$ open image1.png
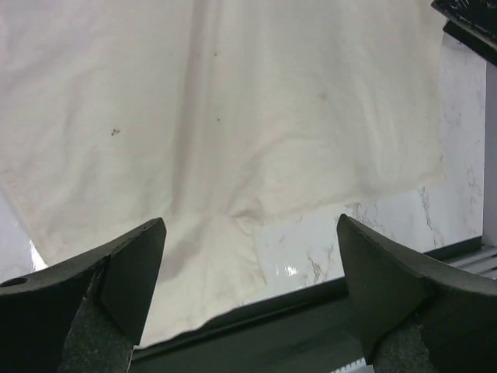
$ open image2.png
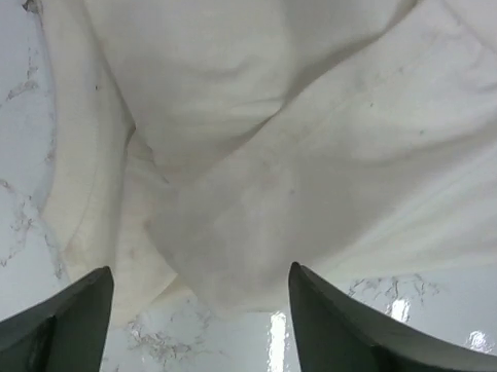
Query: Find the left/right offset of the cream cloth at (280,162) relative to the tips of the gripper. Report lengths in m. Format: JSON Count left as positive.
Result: {"left_m": -0.045}
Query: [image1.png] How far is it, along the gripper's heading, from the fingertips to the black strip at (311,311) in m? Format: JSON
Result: {"result_m": 0.064}
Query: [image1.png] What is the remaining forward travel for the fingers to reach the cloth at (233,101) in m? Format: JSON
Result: {"result_m": 0.241}
